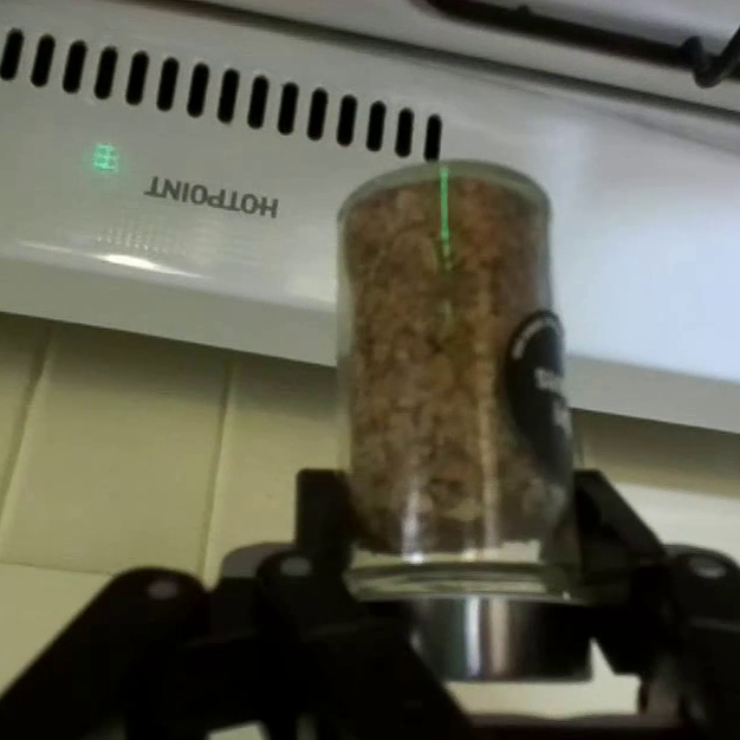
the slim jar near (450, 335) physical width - 3.9 centimeters
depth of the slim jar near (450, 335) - 14.9 centimeters
